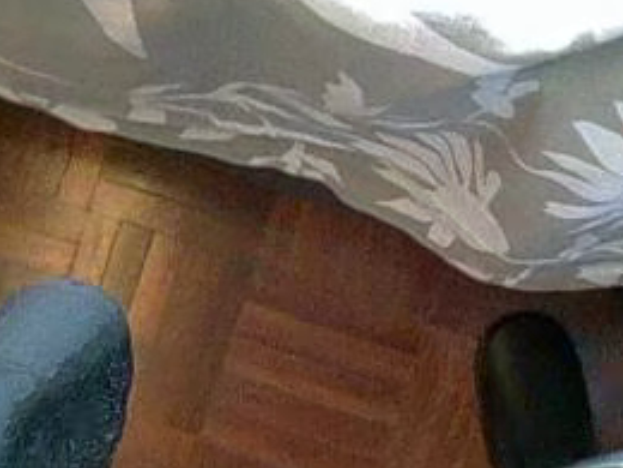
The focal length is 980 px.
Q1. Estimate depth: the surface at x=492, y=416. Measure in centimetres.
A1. 66 cm

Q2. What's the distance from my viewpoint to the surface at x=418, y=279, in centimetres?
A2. 69 cm

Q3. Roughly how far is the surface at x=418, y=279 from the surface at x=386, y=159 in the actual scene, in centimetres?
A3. 33 cm

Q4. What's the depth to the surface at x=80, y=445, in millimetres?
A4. 87 mm

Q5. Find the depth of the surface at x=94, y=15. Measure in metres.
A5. 0.31 m

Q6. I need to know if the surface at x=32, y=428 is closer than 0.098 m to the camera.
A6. Yep

